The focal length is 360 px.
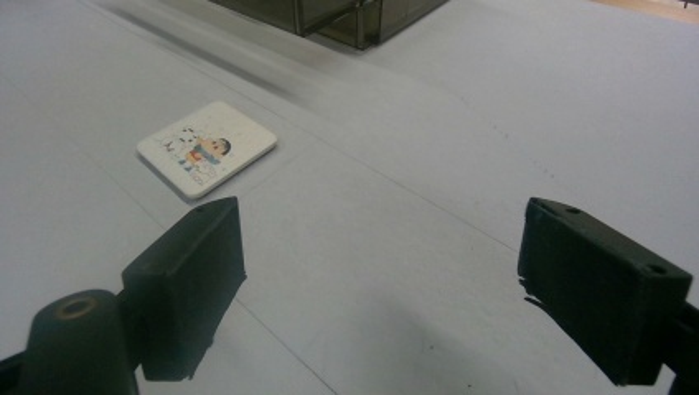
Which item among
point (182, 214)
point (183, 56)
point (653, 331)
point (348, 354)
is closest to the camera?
point (653, 331)

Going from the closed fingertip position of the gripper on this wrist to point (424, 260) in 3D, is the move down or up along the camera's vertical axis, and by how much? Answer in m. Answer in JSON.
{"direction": "down", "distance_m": 0.019}

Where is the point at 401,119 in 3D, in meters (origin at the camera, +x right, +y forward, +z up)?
(0.032, 0.215, 0.048)

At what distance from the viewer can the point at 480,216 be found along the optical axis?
0.561ft

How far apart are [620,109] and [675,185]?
0.063 m

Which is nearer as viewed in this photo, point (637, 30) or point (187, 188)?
point (187, 188)

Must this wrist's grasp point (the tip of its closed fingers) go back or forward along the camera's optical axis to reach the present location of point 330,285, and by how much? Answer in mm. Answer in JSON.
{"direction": "forward", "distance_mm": 36}

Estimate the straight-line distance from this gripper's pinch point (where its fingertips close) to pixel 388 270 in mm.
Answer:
47

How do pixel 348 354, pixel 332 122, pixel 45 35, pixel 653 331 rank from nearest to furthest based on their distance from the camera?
pixel 653 331, pixel 348 354, pixel 332 122, pixel 45 35

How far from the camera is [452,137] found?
206mm

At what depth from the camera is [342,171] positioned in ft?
0.617

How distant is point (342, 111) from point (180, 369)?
17.8 cm

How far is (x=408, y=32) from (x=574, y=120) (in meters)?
0.142

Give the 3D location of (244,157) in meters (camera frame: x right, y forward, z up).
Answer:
(-0.054, 0.188, 0.022)

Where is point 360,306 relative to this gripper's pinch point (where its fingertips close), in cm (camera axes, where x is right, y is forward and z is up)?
(-0.4, 3.1, -3.5)

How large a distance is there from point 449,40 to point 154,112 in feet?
0.716

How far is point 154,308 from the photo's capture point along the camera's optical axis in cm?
6.4

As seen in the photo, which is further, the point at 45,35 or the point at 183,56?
the point at 45,35

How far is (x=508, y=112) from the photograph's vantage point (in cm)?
22.1

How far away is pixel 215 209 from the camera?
0.282 ft

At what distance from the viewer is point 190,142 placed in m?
0.194

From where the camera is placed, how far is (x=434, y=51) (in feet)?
0.874

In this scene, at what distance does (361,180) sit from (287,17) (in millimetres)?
105

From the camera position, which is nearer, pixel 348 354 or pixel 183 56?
pixel 348 354

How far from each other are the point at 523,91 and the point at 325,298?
19.0 cm

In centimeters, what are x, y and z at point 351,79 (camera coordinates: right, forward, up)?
(0.3, 24.2, 8.0)

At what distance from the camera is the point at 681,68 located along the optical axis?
25.6cm
